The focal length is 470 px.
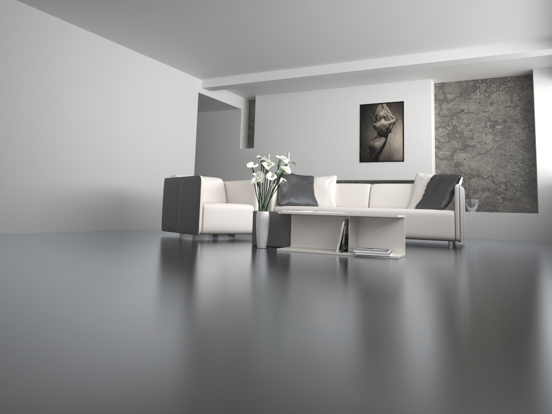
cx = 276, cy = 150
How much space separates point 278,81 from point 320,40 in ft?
5.13

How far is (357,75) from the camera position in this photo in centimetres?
760

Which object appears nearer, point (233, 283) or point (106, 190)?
point (233, 283)

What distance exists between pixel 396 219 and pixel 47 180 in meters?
3.93

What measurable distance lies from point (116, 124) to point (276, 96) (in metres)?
3.41

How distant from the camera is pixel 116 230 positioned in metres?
6.11

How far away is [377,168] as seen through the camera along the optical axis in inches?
310

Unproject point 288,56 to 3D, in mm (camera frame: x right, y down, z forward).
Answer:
(181, -1329, 6770)

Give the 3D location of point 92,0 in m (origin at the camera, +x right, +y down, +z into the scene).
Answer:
(-1.96, -1.61, 5.09)

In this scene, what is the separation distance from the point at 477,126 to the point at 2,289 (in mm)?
7178

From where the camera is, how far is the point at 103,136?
6161mm

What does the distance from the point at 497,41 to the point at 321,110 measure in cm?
328

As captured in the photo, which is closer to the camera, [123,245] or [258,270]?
[258,270]

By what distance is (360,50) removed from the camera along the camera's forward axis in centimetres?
641

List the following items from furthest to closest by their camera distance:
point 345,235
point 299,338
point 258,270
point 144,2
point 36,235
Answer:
1. point 144,2
2. point 36,235
3. point 345,235
4. point 258,270
5. point 299,338

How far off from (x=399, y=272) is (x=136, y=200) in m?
4.79

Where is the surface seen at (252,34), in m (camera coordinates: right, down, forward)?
(-0.29, -1.45, 5.96)

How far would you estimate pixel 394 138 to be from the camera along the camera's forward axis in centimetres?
781

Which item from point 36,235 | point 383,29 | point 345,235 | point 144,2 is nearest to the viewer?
point 345,235

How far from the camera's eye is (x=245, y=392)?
85 cm

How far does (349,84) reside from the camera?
8164 mm

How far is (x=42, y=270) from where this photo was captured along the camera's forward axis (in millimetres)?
2299

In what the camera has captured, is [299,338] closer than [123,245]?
Yes
